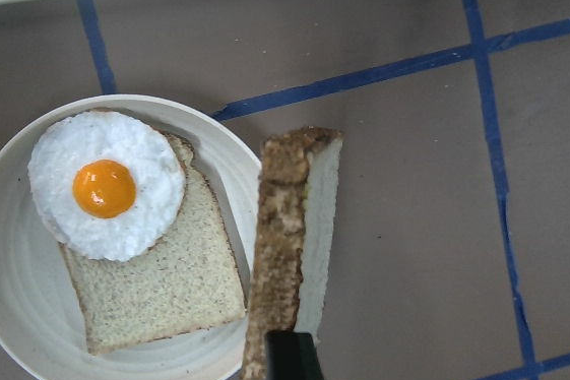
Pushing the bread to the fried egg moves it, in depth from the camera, farther
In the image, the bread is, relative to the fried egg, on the right.
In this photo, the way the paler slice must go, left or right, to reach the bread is right.
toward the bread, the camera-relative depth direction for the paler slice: closer
